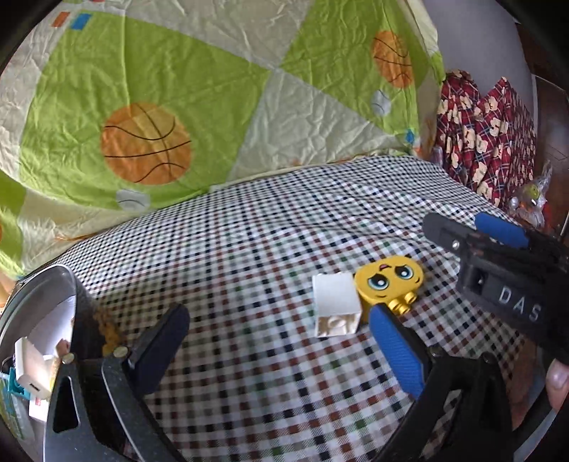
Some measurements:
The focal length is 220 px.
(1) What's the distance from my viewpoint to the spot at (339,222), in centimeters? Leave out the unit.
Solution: 27.1
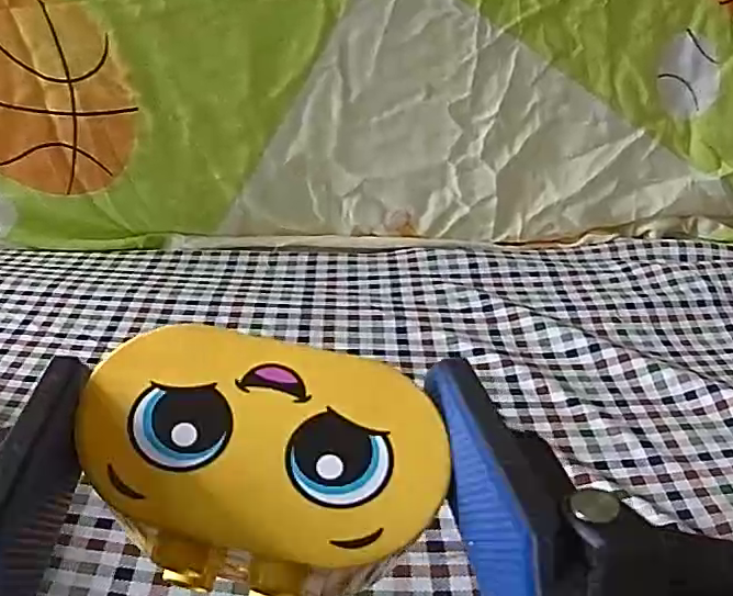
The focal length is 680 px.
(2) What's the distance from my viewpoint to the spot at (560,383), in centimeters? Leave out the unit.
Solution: 34.3
